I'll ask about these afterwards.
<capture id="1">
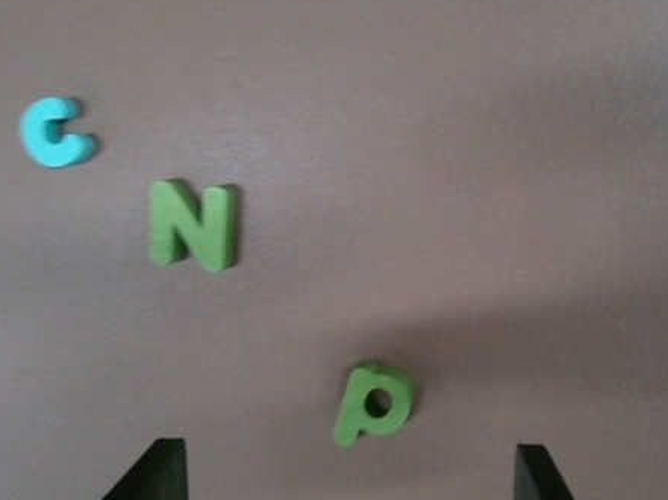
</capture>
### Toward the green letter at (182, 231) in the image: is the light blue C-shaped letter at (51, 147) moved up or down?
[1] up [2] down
2

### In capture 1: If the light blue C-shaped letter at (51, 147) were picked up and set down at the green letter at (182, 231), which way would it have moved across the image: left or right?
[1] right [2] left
1

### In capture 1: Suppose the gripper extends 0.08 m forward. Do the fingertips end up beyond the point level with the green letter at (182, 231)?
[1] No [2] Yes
2

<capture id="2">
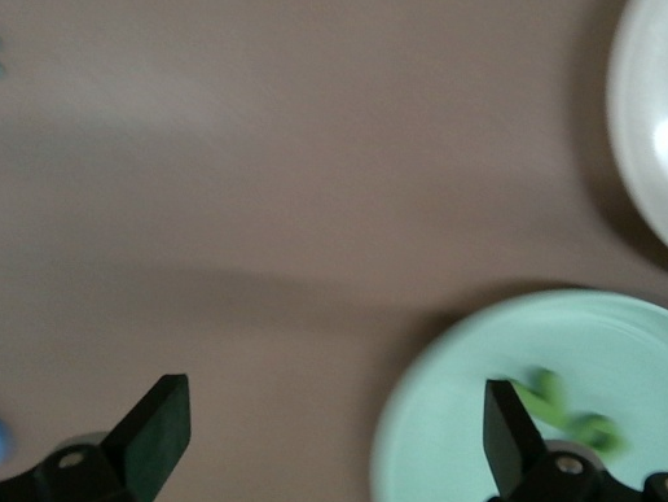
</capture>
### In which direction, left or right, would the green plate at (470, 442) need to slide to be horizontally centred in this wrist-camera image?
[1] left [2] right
1

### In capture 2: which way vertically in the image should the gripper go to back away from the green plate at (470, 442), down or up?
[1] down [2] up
2

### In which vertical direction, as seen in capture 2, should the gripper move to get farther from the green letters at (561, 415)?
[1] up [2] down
1

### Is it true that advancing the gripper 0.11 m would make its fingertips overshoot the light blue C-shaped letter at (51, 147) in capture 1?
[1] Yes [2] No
1

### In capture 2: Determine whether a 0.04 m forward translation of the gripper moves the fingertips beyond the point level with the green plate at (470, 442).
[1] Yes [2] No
2

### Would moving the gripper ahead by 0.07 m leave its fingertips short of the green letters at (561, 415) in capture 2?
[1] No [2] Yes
2

